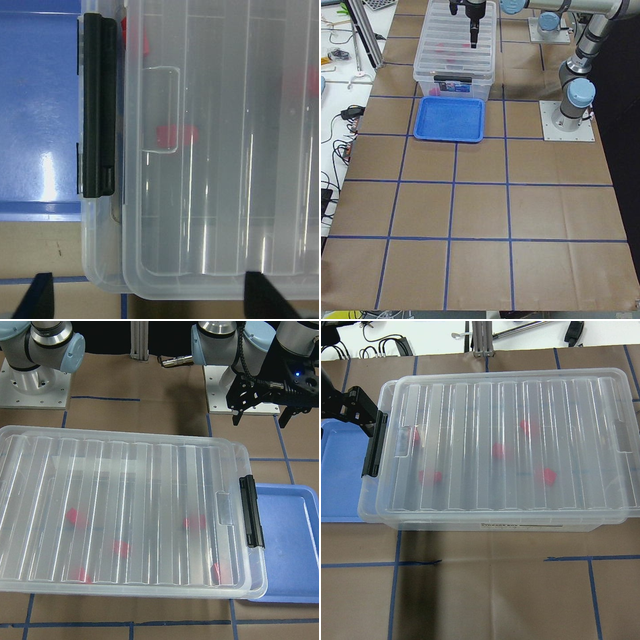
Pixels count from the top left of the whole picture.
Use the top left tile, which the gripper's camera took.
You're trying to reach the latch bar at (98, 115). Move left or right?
left
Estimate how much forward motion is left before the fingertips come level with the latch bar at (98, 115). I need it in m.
0.157m
